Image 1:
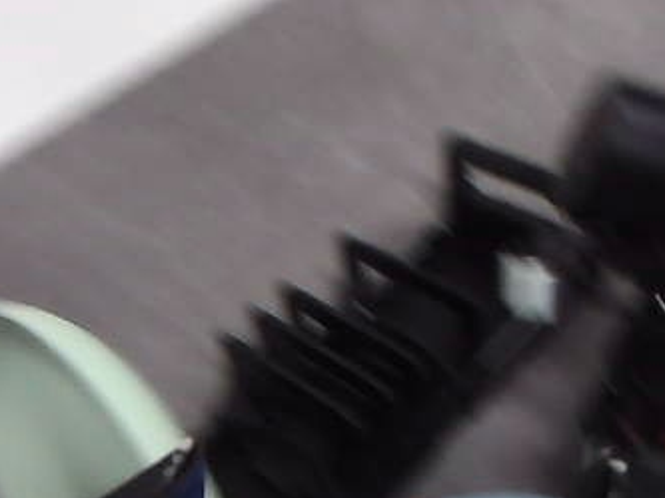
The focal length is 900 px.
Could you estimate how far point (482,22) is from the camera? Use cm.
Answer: 86.0 cm
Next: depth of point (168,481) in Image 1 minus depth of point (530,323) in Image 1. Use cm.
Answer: -43.6 cm
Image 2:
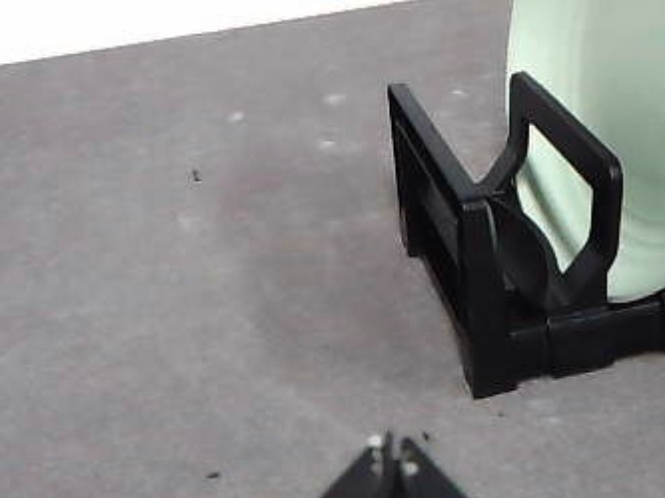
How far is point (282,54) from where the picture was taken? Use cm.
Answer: 68.6 cm
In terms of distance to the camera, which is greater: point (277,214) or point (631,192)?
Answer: point (277,214)
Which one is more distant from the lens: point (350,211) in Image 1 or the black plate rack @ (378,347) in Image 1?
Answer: point (350,211) in Image 1
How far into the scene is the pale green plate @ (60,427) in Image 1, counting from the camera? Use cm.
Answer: 45.1 cm
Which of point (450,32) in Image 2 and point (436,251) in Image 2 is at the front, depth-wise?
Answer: point (436,251) in Image 2
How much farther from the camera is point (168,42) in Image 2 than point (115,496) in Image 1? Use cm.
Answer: 63.5 cm
